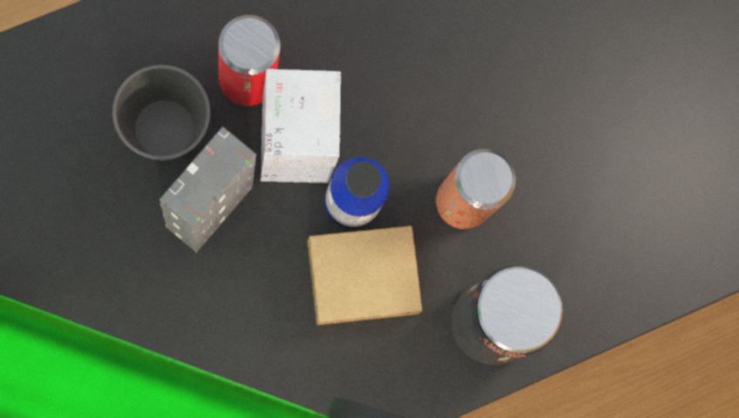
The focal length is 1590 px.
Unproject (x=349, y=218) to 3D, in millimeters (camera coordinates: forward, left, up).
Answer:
(1432, 18, -8)

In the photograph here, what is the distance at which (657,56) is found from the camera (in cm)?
154.6

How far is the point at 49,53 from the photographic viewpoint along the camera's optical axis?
1492 mm

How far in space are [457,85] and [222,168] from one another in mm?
303

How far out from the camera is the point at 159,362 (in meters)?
0.964

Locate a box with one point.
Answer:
[208,189]

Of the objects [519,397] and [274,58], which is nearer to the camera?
[274,58]

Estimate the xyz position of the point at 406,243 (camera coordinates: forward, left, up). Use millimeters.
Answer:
(1461, -34, -32)

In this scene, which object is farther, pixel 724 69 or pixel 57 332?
pixel 724 69

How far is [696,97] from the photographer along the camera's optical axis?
1.543 meters

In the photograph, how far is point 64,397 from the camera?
0.929m

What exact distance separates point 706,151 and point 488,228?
22.7 centimetres

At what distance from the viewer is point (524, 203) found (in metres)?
1.512

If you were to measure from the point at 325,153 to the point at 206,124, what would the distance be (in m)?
0.124

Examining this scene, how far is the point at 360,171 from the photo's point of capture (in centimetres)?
137.1

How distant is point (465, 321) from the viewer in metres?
1.397

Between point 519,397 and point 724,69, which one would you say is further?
point 519,397
